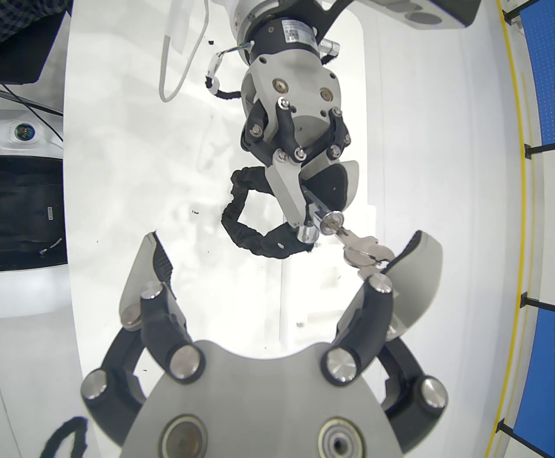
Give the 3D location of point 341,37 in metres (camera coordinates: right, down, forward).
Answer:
(0.167, -0.425, 0.455)

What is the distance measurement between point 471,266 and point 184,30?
7.531ft

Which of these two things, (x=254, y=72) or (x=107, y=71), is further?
(x=107, y=71)

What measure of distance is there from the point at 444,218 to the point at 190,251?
5.828 feet

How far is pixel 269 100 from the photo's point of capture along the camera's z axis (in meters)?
0.14

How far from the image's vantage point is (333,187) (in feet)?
0.49

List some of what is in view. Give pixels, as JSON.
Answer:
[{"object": "black sleeved cable", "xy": [247, 234]}]

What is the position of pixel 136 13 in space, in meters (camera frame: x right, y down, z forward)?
(-0.245, -0.378, 0.342)

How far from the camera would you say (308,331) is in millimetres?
426

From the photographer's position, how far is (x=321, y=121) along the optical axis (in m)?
0.15

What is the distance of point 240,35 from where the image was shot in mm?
166

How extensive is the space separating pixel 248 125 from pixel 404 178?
4.851 feet

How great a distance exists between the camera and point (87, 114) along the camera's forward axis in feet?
1.08

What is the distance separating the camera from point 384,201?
1262 mm

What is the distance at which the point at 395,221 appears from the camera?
1.29 meters

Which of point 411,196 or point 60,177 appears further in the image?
point 411,196

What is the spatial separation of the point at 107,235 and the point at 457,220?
206.4 cm

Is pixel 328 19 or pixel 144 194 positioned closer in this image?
pixel 328 19
